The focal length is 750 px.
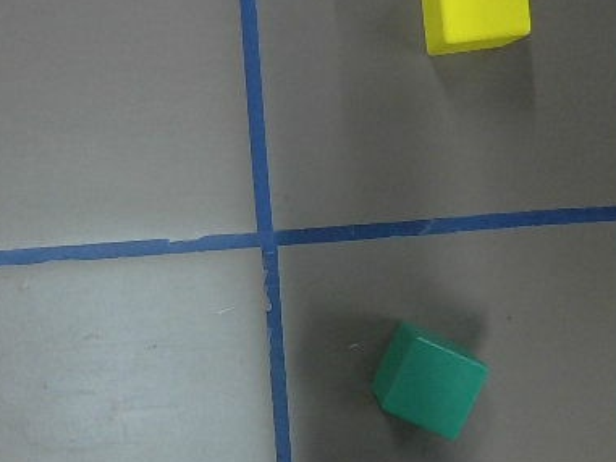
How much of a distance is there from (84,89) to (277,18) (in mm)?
127

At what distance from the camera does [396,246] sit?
0.486m

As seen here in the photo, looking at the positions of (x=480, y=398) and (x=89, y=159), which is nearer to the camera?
(x=89, y=159)

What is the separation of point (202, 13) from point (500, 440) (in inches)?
13.28

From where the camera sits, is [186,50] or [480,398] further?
[480,398]

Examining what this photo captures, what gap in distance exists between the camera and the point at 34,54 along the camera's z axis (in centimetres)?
45.9

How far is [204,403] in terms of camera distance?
486 mm

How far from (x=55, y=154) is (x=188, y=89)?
9.2 cm

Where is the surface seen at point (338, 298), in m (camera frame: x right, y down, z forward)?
(0.020, 0.044, 0.486)

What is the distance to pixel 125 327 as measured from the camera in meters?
0.478

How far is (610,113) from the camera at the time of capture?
48.8 centimetres

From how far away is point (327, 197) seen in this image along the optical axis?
0.480 meters

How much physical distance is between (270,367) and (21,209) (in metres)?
0.188

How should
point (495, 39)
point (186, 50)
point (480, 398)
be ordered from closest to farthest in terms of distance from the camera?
point (495, 39), point (186, 50), point (480, 398)

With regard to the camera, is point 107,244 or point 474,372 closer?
point 474,372

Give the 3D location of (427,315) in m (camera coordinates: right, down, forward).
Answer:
(0.078, 0.055, 0.491)

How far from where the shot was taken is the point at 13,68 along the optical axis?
0.459 meters

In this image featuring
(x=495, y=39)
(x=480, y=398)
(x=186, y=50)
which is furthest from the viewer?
(x=480, y=398)

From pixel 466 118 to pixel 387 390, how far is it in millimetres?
178

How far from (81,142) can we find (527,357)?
0.320 meters

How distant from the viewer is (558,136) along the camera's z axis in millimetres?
487

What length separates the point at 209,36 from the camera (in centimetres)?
46.6

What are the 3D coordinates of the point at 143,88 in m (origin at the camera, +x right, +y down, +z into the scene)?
(-0.103, -0.089, 0.466)
